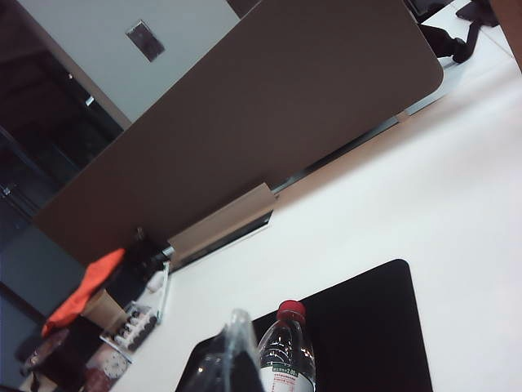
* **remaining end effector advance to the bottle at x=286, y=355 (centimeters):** 15.9
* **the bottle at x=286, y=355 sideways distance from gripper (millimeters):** 25 to the right
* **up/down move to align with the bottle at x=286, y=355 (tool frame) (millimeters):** 232 down
